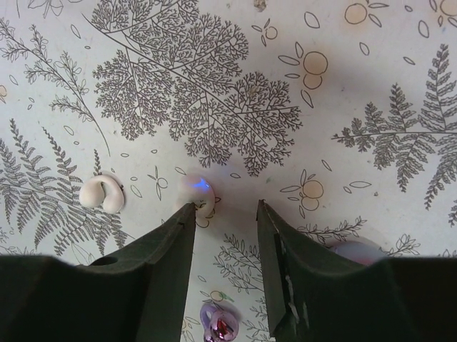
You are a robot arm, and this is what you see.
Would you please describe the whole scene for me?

Two dark gripper fingers reach in from the bottom of the view over a pale surface printed with ferns, leaves and small round shapes. Two small whitish curved objects lie on the surface, one of them with a blue-purple light on it. A shiny purple and reddish object sits near the bottom, and another rounded purplish object is partly hidden behind the right finger.

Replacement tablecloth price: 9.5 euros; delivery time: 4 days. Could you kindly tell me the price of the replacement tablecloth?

9.5 euros

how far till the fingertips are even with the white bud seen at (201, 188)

About 1.5 cm, forward only.

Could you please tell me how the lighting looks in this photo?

The lighting is rather dim and muted, with a small bluish-purple glow near the middle.

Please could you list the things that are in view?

There are two dark gripper fingers, two small whitish curved objects, a shiny purple and reddish object, a partly hidden rounded purplish object, and a pale surface with a botanical print.

